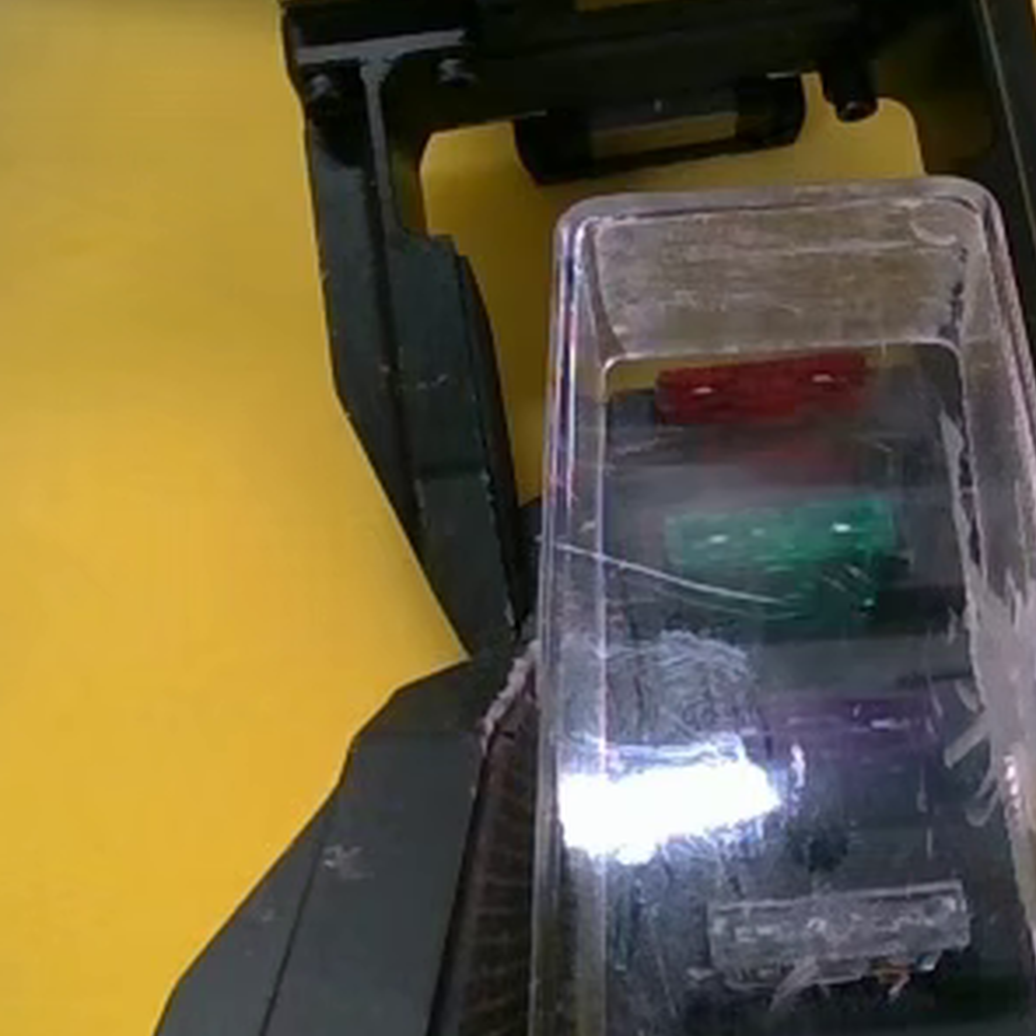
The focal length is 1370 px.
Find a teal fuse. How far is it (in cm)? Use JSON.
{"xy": [817, 561], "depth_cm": 10.1}
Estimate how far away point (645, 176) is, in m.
0.171
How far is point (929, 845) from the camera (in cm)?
8.9
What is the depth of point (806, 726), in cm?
9.4
